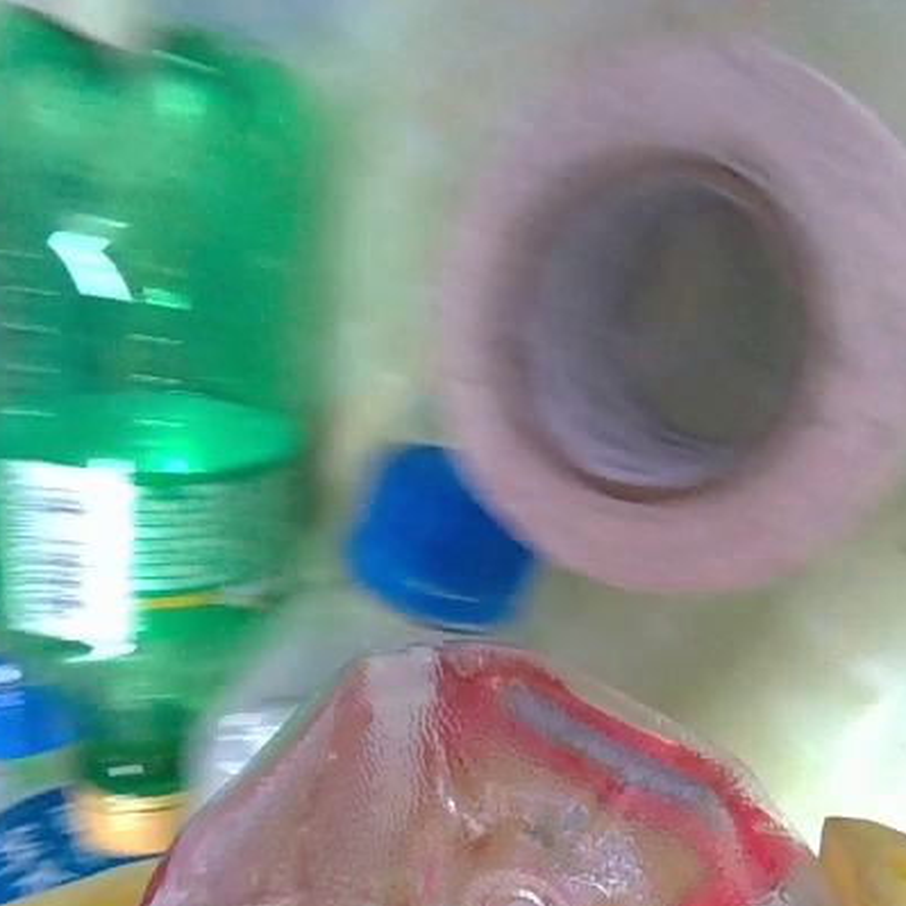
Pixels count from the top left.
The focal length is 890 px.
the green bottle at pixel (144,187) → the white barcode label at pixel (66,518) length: 0.055m
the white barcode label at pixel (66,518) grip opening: 0.023m
